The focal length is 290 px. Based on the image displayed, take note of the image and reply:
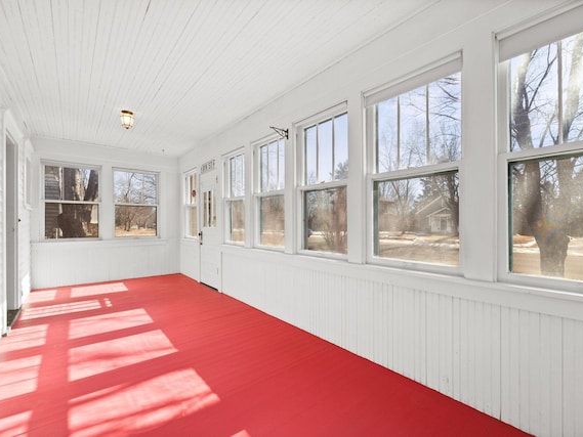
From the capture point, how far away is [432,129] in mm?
2323

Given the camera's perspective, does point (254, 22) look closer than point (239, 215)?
Yes

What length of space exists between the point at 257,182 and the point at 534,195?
3.34 meters

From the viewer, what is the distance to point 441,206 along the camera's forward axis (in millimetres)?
2275

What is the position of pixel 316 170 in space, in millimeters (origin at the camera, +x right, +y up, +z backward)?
(291, 564, -3416)

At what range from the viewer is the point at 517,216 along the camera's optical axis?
1868 millimetres

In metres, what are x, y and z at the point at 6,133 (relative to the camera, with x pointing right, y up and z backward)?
(-3.54, 1.06, -3.74)

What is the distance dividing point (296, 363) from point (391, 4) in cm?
305

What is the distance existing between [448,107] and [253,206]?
293 centimetres

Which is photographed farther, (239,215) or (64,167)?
(64,167)

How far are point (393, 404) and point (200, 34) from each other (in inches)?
131

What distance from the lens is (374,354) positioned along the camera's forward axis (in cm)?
263

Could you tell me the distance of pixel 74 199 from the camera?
617cm

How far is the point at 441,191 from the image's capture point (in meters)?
2.28

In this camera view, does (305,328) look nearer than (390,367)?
No

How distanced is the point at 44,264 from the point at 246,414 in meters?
5.86

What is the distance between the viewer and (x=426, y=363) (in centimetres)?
224

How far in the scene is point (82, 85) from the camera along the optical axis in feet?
11.7

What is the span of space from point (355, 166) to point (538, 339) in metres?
1.87

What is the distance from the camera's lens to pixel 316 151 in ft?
11.3

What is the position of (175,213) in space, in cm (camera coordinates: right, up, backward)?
(-284, 13, -727)

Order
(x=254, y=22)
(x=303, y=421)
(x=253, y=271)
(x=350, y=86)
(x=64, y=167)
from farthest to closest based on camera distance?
(x=64, y=167), (x=253, y=271), (x=350, y=86), (x=254, y=22), (x=303, y=421)

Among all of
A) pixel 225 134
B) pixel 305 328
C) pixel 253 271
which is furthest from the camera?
pixel 225 134
